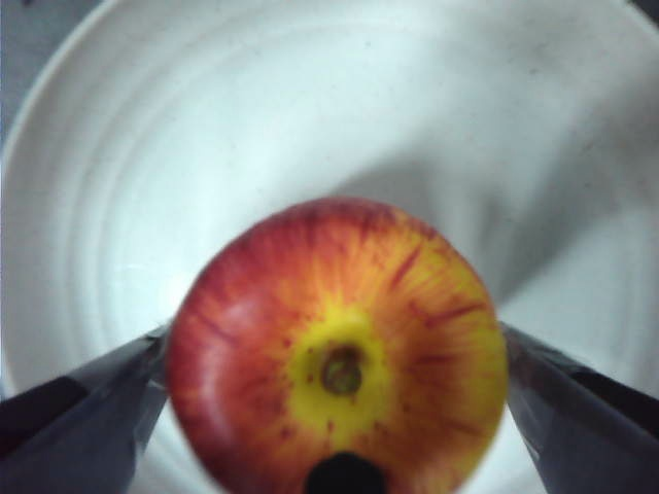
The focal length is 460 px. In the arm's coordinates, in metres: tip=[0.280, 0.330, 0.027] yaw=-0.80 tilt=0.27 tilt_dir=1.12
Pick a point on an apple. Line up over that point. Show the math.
Apple: pixel (339, 345)
Spot straight below the gripper: (337, 335)
Offset right in the picture ≈ 0.005 m
Offset up in the picture ≈ 0.015 m (measured in the arm's xy plane; from this camera angle, the point appears below the landing spot)
Picture right, in the arm's axes = (cos(yaw), sin(yaw)) = (cos(-0.80), sin(-0.80)) = (0.697, -0.717)
Picture up, in the arm's axes = (-sin(yaw), cos(yaw)) = (0.717, 0.697)
Move = offset right · picture right + offset up · picture up = 0.005 · (0.697, -0.717) + 0.015 · (0.717, 0.697) = (0.014, 0.007) m
Target = tip + move = (0.280, 0.330) + (0.014, 0.007) = (0.294, 0.337) m
Length of the move = √(0.014² + 0.007²) = 0.016 m
Already lined up (within 0.02 m)? 0.016 < 0.02, so yes
